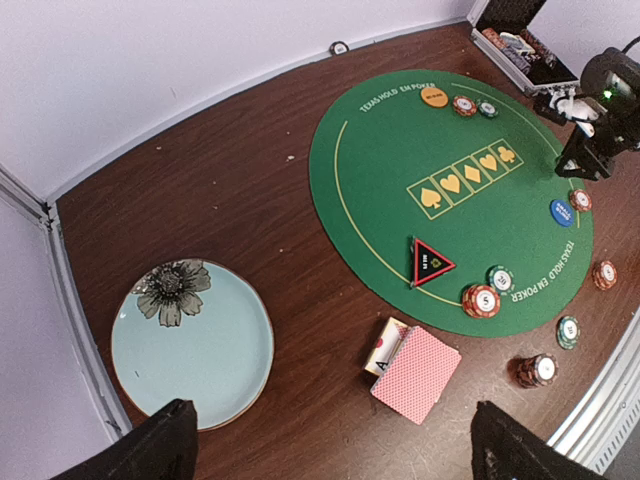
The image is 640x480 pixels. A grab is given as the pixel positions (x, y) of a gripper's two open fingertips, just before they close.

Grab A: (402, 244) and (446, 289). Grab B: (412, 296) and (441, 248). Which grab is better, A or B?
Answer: B

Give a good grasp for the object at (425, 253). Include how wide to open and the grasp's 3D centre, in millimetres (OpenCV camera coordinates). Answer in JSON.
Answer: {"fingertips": [[423, 297], [424, 237]], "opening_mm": 79, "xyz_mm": [119, 21, 407]}

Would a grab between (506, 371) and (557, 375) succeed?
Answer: Yes

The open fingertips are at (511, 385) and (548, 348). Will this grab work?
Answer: Yes

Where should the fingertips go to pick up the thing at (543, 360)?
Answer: [[532, 348], [534, 394]]

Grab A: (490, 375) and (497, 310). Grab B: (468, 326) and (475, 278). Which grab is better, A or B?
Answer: B

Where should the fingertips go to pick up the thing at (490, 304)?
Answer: [[466, 279], [489, 326]]

